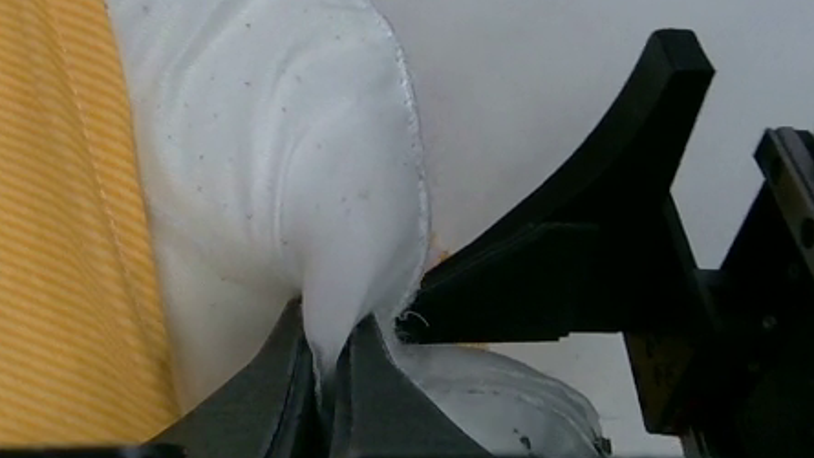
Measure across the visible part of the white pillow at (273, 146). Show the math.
Real span ≈ 6.8 cm
Endpoints: (150, 212), (409, 74)
Apparent span = √((409 − 150)² + (212 − 74)²) = 293 px
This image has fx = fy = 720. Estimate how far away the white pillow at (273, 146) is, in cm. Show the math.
Distance from the camera = focal length × real span / apparent span = 720 × 6.8 / 293 = 16.7 cm
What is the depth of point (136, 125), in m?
0.169
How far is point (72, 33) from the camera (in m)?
0.172
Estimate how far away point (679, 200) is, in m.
0.524
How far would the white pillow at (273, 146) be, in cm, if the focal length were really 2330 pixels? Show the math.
Distance from the camera = focal length × real span / apparent span = 2330 × 6.8 / 293 = 54.1 cm
